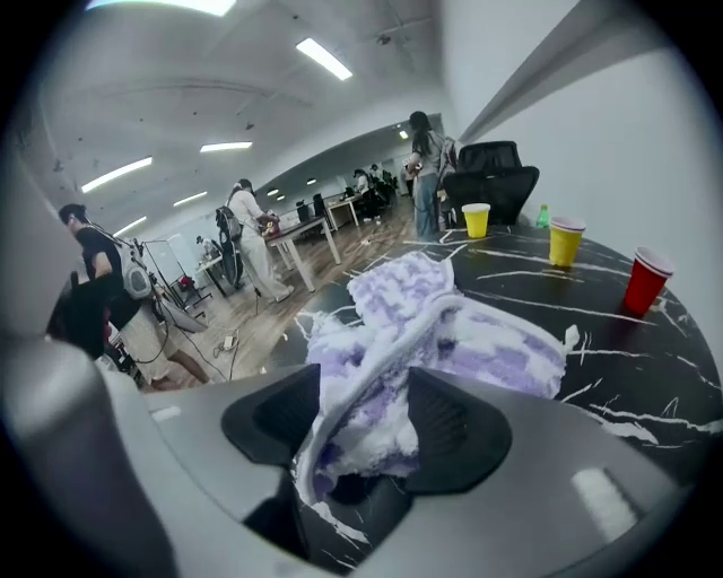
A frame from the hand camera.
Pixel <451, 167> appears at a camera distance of 1.3 meters.
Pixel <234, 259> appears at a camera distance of 1.6 meters.
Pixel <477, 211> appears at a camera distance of 0.4 meters.
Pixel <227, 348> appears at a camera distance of 1.4 meters.
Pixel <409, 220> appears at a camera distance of 3.6 meters.
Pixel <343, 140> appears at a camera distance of 3.2 meters.
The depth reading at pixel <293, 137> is 3.1 meters.
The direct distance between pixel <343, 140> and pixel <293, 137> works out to 1.3 meters.
